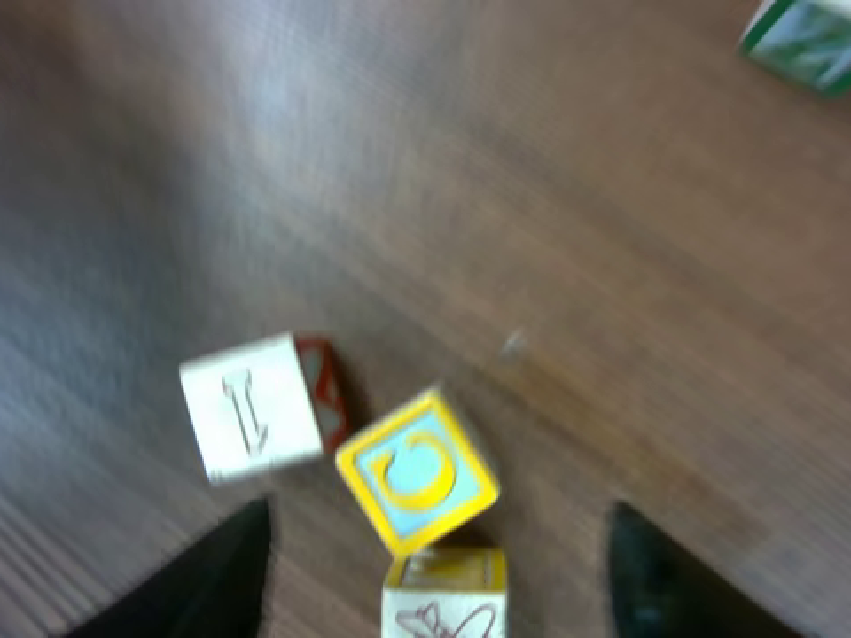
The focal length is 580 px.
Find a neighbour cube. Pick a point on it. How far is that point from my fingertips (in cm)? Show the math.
Where the fingertips would meet: at (438, 528), depth ≈ 9.5 cm
Neighbour cube: at (447, 583), depth ≈ 13.7 cm
Ahead = object depth - fingertip depth = 13.7 - 9.5 = 4.2 cm
Right of the fingertips ≈ 0.2 cm
Down from the fingertips ≈ 2.9 cm
Distance = √(ahead² + right² + down²) = √(4.2² + 0.2² + 2.9²) = 5.1 cm
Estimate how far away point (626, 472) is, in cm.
15.9
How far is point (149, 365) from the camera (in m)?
0.171
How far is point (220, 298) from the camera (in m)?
0.170
